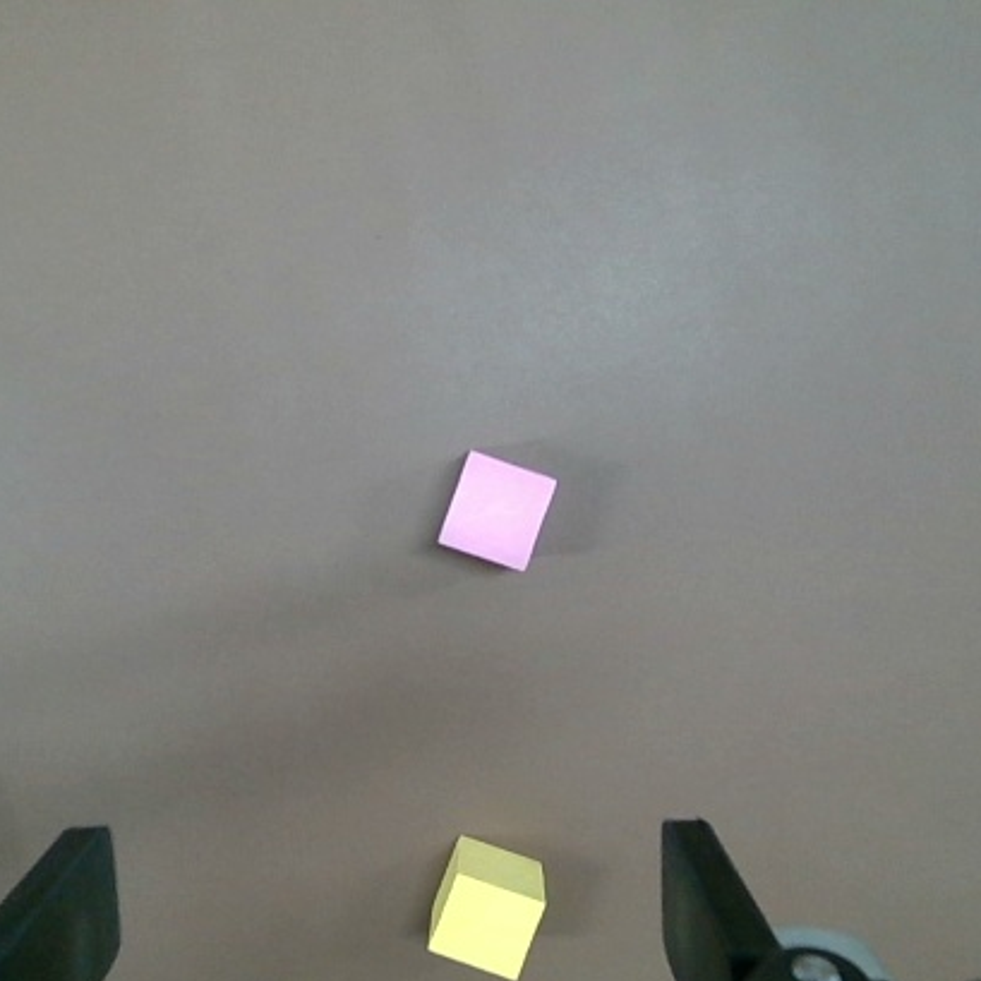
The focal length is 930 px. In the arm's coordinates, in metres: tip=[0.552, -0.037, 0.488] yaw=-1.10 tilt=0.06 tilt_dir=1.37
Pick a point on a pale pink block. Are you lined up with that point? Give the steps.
Pale pink block: at (502, 497)
Going straight down, the gripper lands at: (462, 542)
Gap right in the picture: about 0.026 m
Gap up in the picture: about 0.028 m
Picture right, in the arm's axes = (cos(yaw), sin(yaw)) = (cos(-1.10), sin(-1.10)) = (0.454, -0.891)
Picture up, in the arm's axes = (-sin(yaw), cos(yaw)) = (0.891, 0.454)
Move = gap right * picture right + gap up * picture up = 0.026 * (0.454, -0.891) + 0.028 * (0.891, 0.454) = (0.037, -0.010) m
Target = tip + move = (0.552, -0.037) + (0.037, -0.010) = (0.589, -0.047) m
Distance to move = sqrt(0.037^2 + (-0.010)^2) = 0.038 m
Lined up (within 0.02 m)? 0.038 >= 0.02, so no
